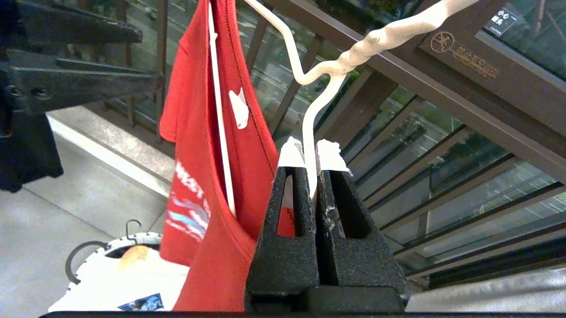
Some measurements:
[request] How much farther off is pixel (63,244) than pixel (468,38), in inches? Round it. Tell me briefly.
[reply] Close to 21 inches.
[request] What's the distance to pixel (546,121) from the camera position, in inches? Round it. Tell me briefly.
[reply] 21 inches from the camera.
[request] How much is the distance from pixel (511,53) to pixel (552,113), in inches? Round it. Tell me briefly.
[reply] Around 6 inches, point to point.
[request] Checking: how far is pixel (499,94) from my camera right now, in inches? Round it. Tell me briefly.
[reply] Around 22 inches.
